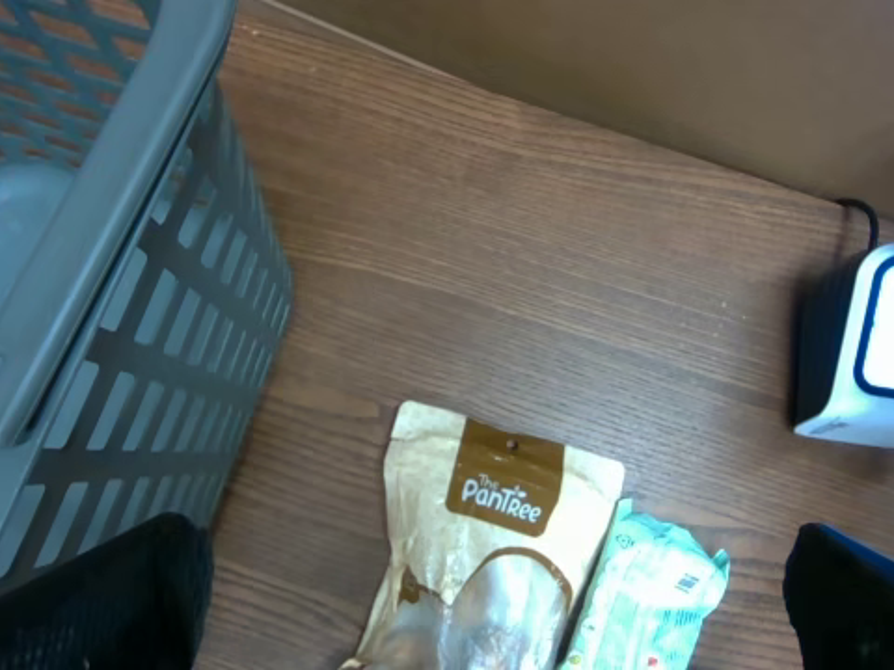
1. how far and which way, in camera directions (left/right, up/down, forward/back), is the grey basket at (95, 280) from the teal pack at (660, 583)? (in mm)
left 202 / up 167 / back 224
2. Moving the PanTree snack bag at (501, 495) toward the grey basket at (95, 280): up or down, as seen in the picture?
up
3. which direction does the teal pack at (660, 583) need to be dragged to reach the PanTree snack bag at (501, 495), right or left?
left
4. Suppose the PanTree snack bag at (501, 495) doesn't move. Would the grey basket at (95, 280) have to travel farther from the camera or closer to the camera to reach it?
farther
